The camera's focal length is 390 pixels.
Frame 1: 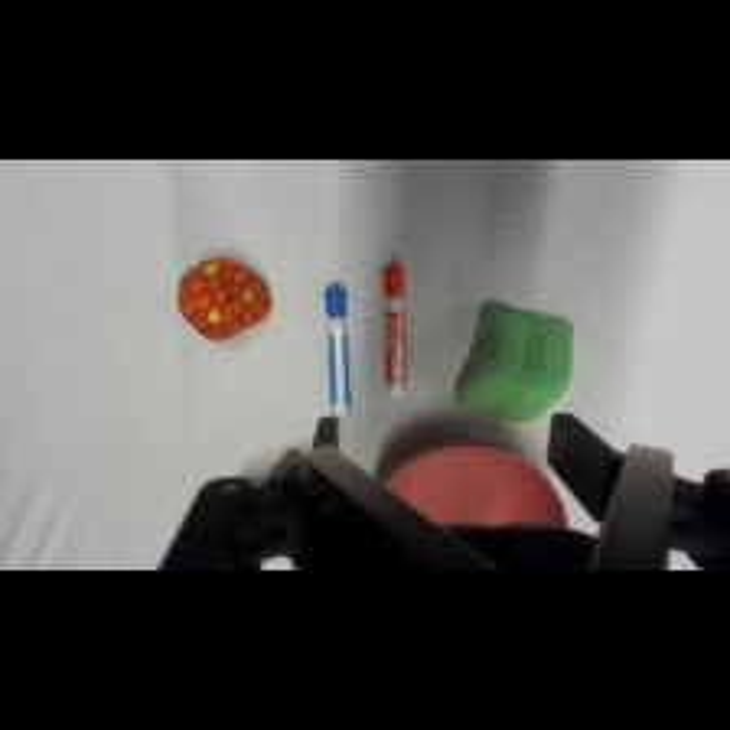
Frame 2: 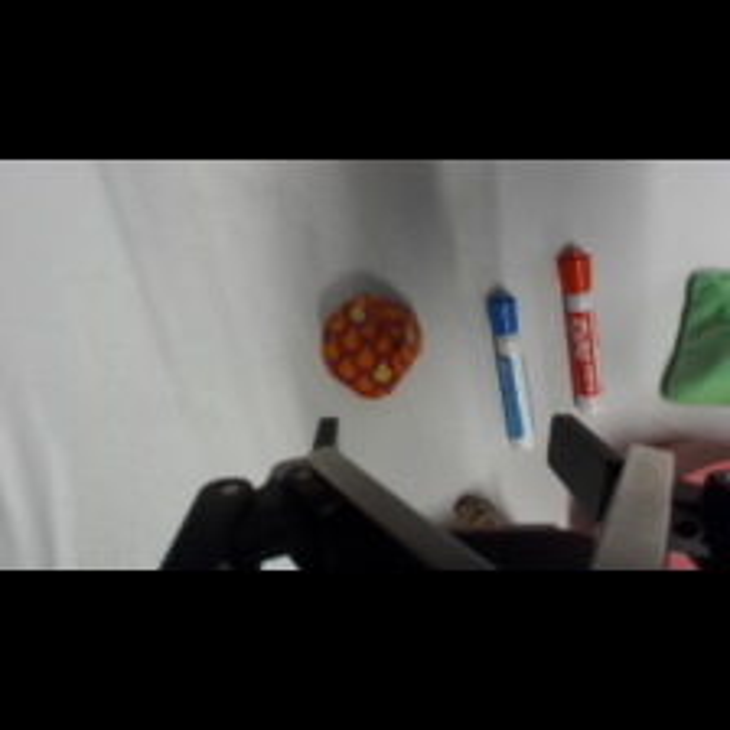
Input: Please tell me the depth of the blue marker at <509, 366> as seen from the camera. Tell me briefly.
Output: The blue marker at <509, 366> sits about 0.288 m away.
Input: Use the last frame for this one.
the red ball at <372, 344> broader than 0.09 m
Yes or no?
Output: no
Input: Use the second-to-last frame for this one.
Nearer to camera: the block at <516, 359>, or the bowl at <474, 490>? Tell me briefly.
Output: The closer one is the block.
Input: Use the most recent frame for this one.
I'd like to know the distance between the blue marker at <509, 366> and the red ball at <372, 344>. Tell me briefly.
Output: About 0.110 m, straight-line.
